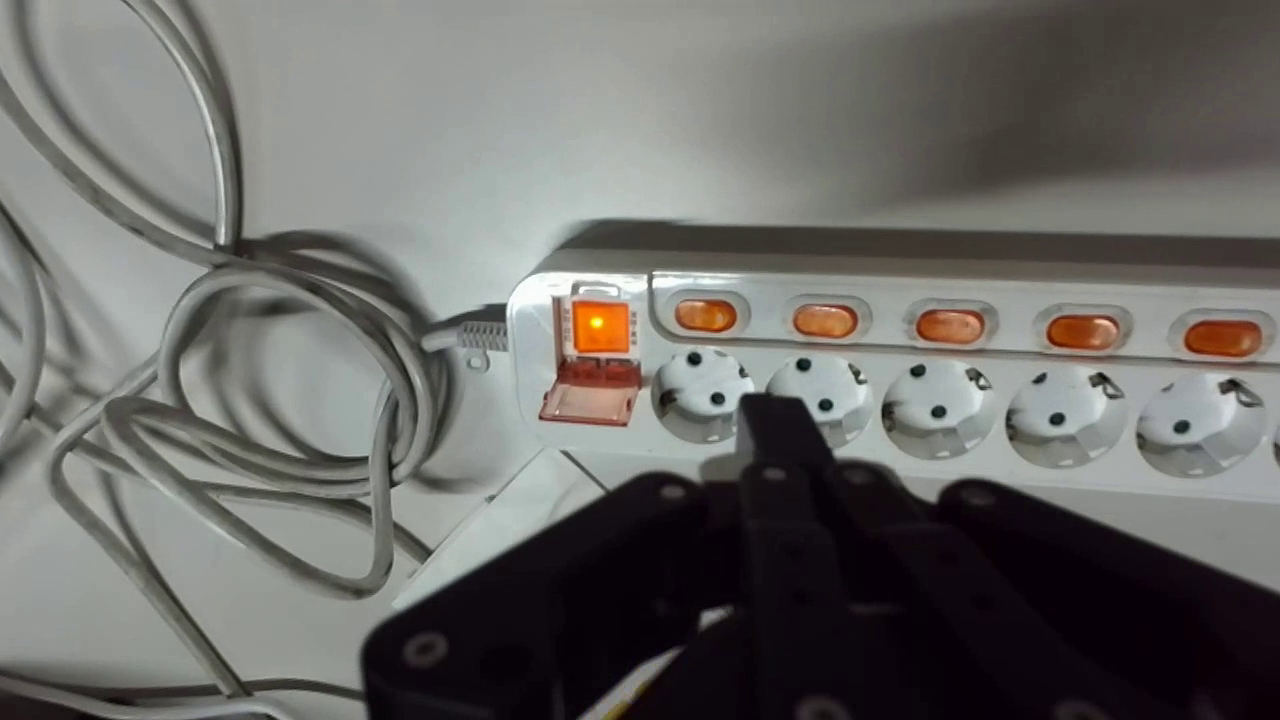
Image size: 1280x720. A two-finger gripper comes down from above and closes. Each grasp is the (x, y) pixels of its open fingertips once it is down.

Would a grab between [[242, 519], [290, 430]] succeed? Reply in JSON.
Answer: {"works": true}

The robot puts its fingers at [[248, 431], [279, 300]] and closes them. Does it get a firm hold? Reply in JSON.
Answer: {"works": false, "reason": "finger_hits_object"}

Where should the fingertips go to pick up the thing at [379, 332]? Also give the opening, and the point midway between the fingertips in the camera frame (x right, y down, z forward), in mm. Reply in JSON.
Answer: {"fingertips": [[245, 513], [265, 422]], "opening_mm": 45, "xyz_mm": [-148, 40, 280]}

